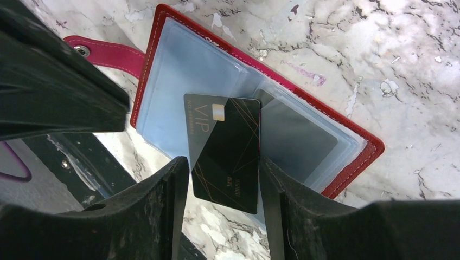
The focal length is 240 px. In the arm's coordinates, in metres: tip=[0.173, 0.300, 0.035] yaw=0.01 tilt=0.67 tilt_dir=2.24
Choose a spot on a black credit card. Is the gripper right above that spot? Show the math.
Black credit card: at (225, 154)
Where the gripper would land: (230, 154)
Offset right in the picture ≈ -0.004 m
Offset up in the picture ≈ -0.002 m
Picture right, in the arm's axes = (cos(yaw), sin(yaw)) = (cos(0.01), sin(0.01)) = (1.000, 0.010)
Picture up, in the arm's axes = (-sin(yaw), cos(yaw)) = (-0.010, 1.000)
Move = offset right × picture right + offset up × picture up = -0.004 × (1.000, 0.010) + (-0.002) × (-0.010, 1.000) = (-0.004, -0.002) m
Goal = tip + move = (0.173, 0.300) + (-0.004, -0.002) = (0.169, 0.298) m
Length of the move = √((-0.004)² + (-0.002)²) = 0.004 m
Lined up (within 0.02 m)? 0.004 < 0.02, so yes
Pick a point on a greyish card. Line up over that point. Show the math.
Greyish card: at (300, 141)
Where the gripper would land: (230, 154)
Offset right in the picture ≈ 0.044 m
Offset up in the picture ≈ 0.016 m
Picture right, in the arm's axes = (cos(yaw), sin(yaw)) = (cos(0.01), sin(0.01)) = (1.000, 0.010)
Picture up, in the arm's axes = (-sin(yaw), cos(yaw)) = (-0.010, 1.000)
Move = offset right × picture right + offset up × picture up = 0.044 × (1.000, 0.010) + 0.016 × (-0.010, 1.000) = (0.044, 0.016) m
Goal = tip + move = (0.173, 0.300) + (0.044, 0.016) = (0.217, 0.316) m
Length of the move = √(0.044² + 0.016²) = 0.047 m
Already lined up (within 0.02 m)? 0.047 ≥ 0.02, so no
